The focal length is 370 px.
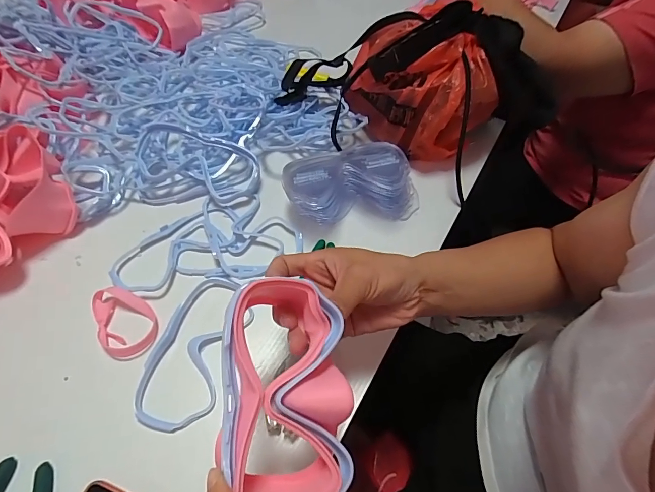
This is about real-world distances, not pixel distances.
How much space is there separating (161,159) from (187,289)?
20.0 centimetres

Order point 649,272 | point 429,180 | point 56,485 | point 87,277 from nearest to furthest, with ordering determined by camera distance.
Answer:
1. point 649,272
2. point 56,485
3. point 87,277
4. point 429,180

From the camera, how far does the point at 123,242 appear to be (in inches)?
16.92

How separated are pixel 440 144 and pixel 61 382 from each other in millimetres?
489

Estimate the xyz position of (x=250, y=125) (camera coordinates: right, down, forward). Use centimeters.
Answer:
(-10.5, -16.5, 51.1)

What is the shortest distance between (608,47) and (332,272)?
610 mm

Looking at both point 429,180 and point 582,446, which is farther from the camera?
point 429,180

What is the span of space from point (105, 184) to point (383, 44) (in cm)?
40.5

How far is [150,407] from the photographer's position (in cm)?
32.7

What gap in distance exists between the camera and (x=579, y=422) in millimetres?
247

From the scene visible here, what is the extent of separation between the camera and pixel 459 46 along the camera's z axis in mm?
447

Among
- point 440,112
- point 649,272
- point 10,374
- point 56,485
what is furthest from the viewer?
point 440,112

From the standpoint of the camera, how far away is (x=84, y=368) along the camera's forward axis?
13.88 inches

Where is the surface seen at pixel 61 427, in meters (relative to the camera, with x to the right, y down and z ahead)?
(-0.228, 0.155, 0.321)

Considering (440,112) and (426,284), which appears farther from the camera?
(440,112)

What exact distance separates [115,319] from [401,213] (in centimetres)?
33.8

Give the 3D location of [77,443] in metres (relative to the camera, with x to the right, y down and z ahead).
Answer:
(-0.209, 0.166, 0.314)

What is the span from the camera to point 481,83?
1.455 ft

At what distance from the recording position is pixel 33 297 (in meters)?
0.389

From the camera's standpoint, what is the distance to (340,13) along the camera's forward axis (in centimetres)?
88.0

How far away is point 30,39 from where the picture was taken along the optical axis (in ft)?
1.819

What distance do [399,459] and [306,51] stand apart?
717 mm

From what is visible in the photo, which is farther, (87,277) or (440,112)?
(440,112)
